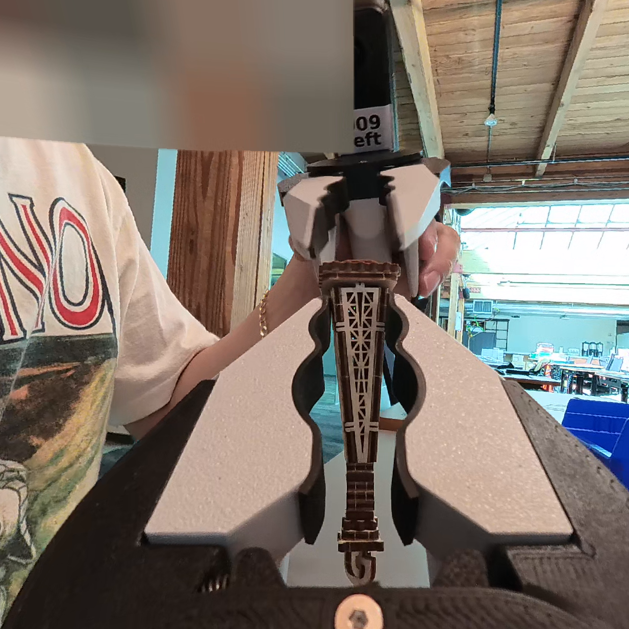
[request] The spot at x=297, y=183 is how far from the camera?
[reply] The camera is separated from the spot at x=297, y=183 by 241 mm.
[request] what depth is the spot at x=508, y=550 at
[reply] From the viewpoint of this photo, the spot at x=508, y=550 is 57 mm away.
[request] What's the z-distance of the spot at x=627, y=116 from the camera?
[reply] The distance from the camera to the spot at x=627, y=116 is 3943 mm.
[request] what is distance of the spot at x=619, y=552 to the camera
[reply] The z-distance from the camera to the spot at x=619, y=552 is 54 mm.
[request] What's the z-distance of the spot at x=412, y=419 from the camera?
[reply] In this image, the depth of the spot at x=412, y=419 is roughly 81 mm.
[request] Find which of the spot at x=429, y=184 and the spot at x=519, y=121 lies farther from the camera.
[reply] Of the two, the spot at x=429, y=184 and the spot at x=519, y=121, the farther is the spot at x=519, y=121.
